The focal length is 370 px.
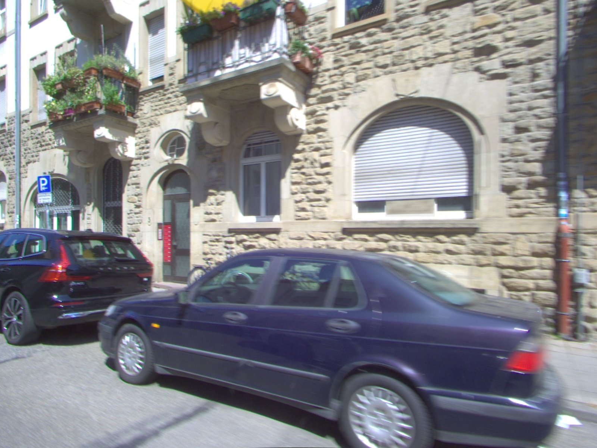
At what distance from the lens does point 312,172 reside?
7524 millimetres

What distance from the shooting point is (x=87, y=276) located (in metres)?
5.70

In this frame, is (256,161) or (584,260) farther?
(256,161)

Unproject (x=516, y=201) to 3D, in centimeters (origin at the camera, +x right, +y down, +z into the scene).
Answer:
(339, -33, 572)

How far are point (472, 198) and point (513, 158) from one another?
87 cm

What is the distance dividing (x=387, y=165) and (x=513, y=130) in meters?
2.08

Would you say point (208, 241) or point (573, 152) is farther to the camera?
point (208, 241)

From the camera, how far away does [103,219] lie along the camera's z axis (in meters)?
11.6

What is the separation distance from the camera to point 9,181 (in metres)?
14.6

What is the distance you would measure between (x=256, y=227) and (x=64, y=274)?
3898 millimetres

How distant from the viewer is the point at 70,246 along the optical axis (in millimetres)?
5153

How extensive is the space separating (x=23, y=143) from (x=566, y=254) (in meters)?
17.2

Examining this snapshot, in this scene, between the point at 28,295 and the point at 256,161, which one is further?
the point at 256,161

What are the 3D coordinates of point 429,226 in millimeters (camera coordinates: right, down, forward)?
(2234, 47, 6249)

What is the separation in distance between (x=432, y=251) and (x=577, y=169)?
2.31m

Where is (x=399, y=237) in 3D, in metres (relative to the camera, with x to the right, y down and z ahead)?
(1.81, 0.23, 6.56)

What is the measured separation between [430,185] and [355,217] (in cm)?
153

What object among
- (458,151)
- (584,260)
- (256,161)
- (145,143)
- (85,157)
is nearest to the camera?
(584,260)

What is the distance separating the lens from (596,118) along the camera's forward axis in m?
5.24

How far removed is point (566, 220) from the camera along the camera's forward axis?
533 centimetres

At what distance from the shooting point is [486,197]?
5.92 m

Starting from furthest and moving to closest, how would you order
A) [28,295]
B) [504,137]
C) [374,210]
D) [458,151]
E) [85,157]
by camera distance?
[85,157], [374,210], [458,151], [504,137], [28,295]

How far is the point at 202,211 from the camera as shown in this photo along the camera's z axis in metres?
9.13
